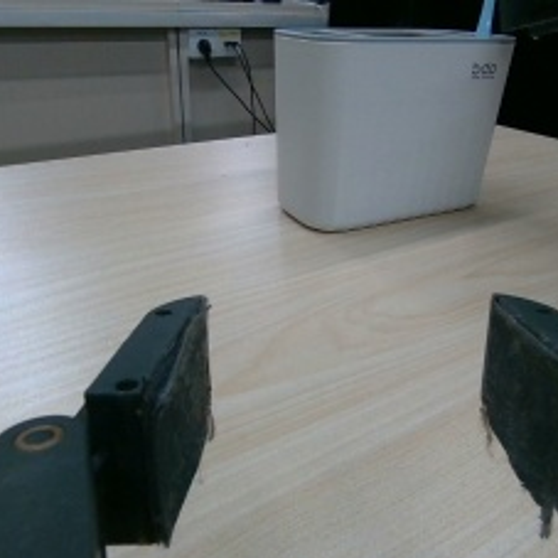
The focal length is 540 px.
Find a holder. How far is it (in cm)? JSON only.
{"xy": [387, 121], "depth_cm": 31.1}
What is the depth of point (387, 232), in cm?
34.5
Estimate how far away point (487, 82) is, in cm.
33.3
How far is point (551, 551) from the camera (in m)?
0.149
